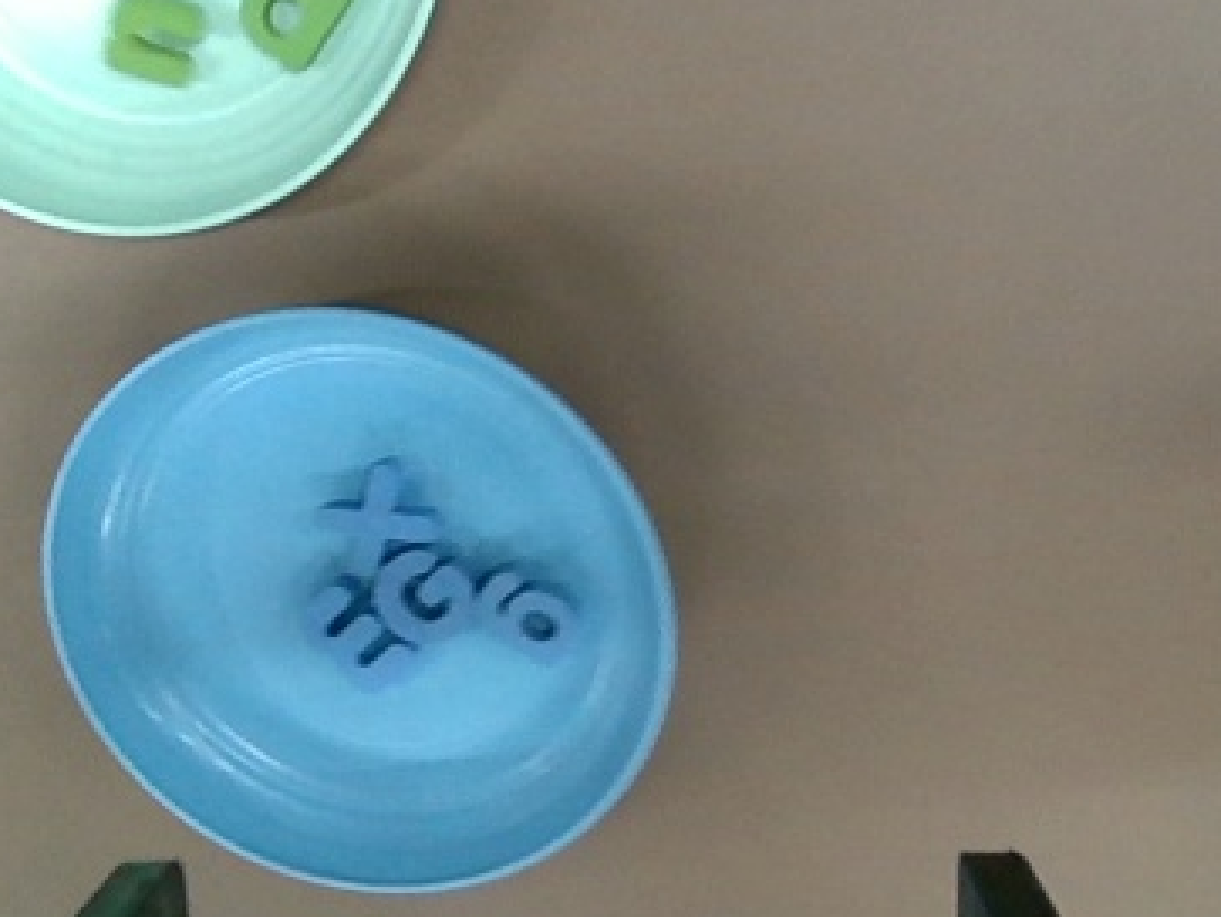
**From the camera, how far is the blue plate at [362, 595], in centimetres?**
It's 41.8 cm away.

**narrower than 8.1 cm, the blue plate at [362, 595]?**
Nope

